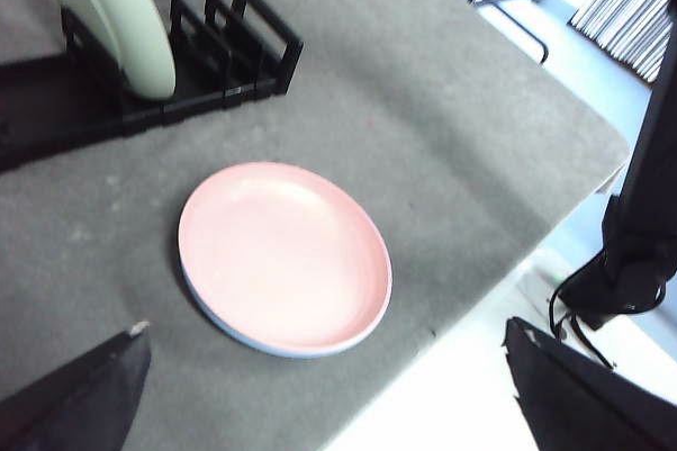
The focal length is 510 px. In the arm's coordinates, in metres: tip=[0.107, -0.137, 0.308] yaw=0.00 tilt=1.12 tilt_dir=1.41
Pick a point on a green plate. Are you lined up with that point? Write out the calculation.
Green plate: at (117, 11)
Where the gripper would land if it went straight down: below the image
Offset right in the image ≈ -0.128 m
Offset up in the image ≈ 0.310 m
Image right, in the arm's axes = (cos(yaw), sin(yaw)) = (cos(0.00), sin(0.00)) = (1.000, 0.000)
Image up, in the arm's axes = (-sin(yaw), cos(yaw)) = (0.000, 1.000)
Move = offset right × image right + offset up × image up = -0.128 × (1.000, 0.000) + 0.310 × (0.000, 1.000) = (-0.128, 0.310) m
New position = tip + move = (0.107, -0.137) + (-0.128, 0.310) = (-0.021, 0.173) m
Distance to move = √((-0.128)² + 0.310²) = 0.335 m
Lined up (within 0.02 m)? 0.335 ≥ 0.02, so no
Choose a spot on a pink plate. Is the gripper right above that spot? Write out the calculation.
Pink plate: at (280, 253)
Where the gripper would land if it went straight down: below the image
Offset right in the image ≈ 0.040 m
Offset up in the image ≈ 0.238 m
Image right, in the arm's axes = (cos(yaw), sin(yaw)) = (cos(0.00), sin(0.00)) = (1.000, 0.000)
Image up, in the arm's axes = (-sin(yaw), cos(yaw)) = (0.000, 1.000)
Move = offset right × image right + offset up × image up = 0.040 × (1.000, 0.000) + 0.238 × (0.000, 1.000) = (0.040, 0.238) m
New position = tip + move = (0.107, -0.137) + (0.040, 0.238) = (0.147, 0.101) m
Distance to move = √(0.040² + 0.238²) = 0.241 m
Lined up (within 0.02 m)? 0.241 ≥ 0.02, so no
